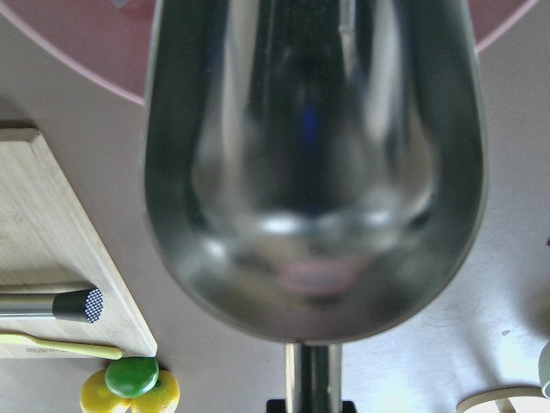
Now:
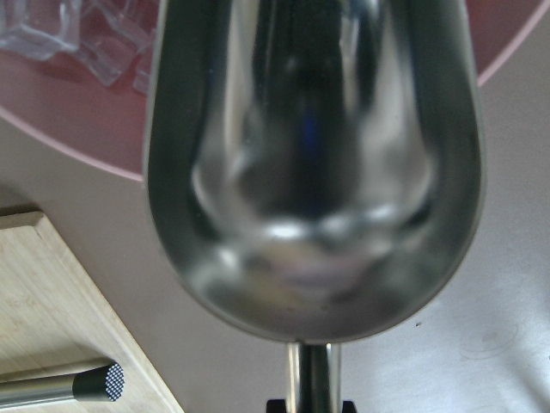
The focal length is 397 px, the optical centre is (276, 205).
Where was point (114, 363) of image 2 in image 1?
[95, 288]
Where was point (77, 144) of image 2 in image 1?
[92, 60]
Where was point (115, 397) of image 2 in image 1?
[93, 320]
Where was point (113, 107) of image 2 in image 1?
[129, 28]
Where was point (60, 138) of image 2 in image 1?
[76, 50]
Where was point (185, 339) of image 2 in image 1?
[165, 274]
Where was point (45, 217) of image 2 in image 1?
[40, 135]
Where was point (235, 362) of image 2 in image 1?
hidden
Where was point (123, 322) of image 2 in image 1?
[107, 250]
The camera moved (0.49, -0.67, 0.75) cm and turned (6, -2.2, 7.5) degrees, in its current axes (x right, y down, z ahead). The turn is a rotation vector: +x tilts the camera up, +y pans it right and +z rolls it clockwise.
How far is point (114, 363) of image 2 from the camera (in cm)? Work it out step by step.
In image 1: (95, 288)
Lens distortion: small
With the camera's turn undone = (95, 288) rotated by (-6, 2.2, -7.5) degrees = (123, 353)
Shift in y = 353 - 363 = -10 px
Pixels from centre = 353 - 205 = 148 px
Depth = (focal length * move down - pixels from centre * move ahead) / shift = (397 * (-0.67) - 148 * 0.75) / (-10) = (-265.99 - 111) / (-10) = -376.99 / (-10) = 37.7 cm
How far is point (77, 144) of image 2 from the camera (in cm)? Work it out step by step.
In image 1: (92, 60)
Lens distortion: small
With the camera's turn undone = (92, 60) rotated by (-6, 2.2, -7.5) degrees = (101, 130)
Shift in x = 101 - 77 = 24 px
Pixels from centre = 101 - 276 = -175 px
Depth = (focal length * move right - pixels from centre * move ahead) / shift = (397 * 0.49 - (-175) * 0.75) / 24 = (194.53 - (-131.25)) / 24 = 325.78 / 24 = 13.6 cm
